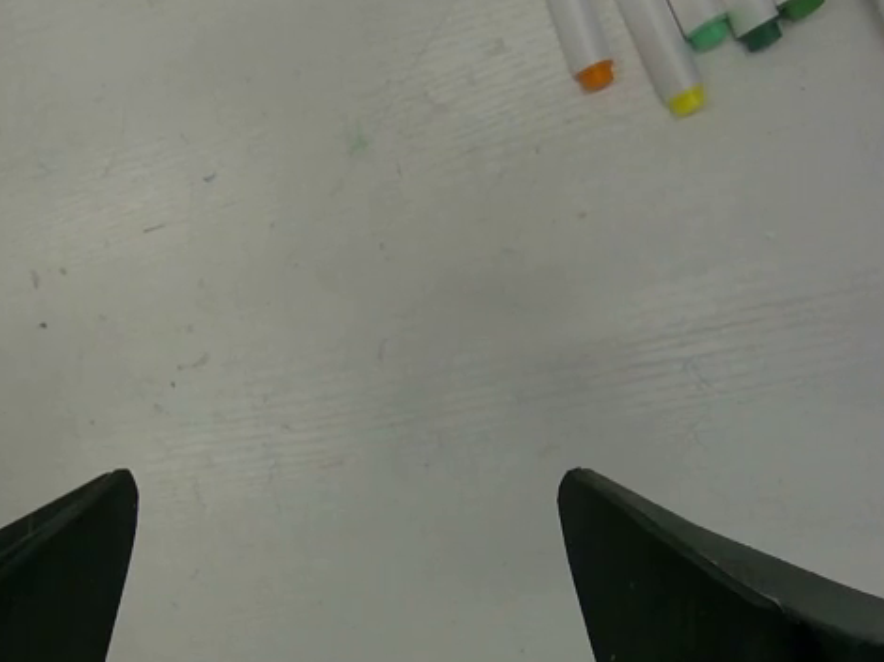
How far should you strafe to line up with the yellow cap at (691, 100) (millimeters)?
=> right by 114 millimeters
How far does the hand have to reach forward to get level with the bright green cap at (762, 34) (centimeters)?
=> 14.8 centimeters
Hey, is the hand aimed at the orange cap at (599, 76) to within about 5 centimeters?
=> no
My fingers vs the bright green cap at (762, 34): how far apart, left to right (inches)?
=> right by 5.2 inches
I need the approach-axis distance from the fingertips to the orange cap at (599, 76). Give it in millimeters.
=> 156 millimeters
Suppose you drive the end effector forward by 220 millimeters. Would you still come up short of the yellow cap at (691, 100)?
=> no
